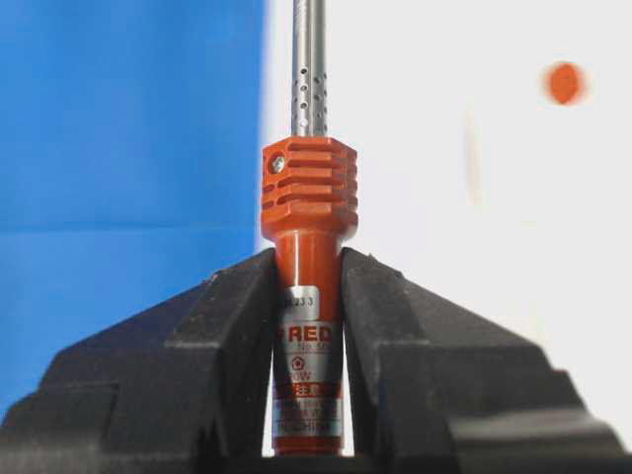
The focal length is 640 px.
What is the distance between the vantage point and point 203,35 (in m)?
0.27

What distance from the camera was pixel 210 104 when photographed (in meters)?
0.27

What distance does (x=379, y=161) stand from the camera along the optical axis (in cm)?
25.2

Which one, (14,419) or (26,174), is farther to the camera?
(26,174)

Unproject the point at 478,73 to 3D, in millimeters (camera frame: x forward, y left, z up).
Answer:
(251, -65, 68)

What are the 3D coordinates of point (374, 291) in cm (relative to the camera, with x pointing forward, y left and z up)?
(11.2, -1.1, -0.8)

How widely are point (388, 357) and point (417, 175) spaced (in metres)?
0.18

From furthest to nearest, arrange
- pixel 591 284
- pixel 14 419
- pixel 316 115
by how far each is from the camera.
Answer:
pixel 591 284 > pixel 316 115 > pixel 14 419

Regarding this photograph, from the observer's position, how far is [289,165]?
0.15 metres

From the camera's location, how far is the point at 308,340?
14.2 centimetres

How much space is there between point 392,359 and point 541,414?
18 millimetres

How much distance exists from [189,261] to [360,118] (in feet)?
0.29

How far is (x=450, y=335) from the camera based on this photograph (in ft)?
0.28

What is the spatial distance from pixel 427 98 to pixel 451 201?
0.04 m

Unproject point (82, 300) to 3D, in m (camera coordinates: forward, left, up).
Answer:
(0.262, 0.094, -0.022)

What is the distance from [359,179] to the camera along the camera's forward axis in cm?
25.2

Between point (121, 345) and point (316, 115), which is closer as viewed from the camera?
point (121, 345)

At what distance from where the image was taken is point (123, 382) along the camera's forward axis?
0.07 m

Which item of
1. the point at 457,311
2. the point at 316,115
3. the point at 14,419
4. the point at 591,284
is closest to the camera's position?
the point at 14,419

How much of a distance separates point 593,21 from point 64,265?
227mm

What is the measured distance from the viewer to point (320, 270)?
14.6 cm

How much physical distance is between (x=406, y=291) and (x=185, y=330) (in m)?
0.04

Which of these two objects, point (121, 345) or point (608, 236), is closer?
point (121, 345)
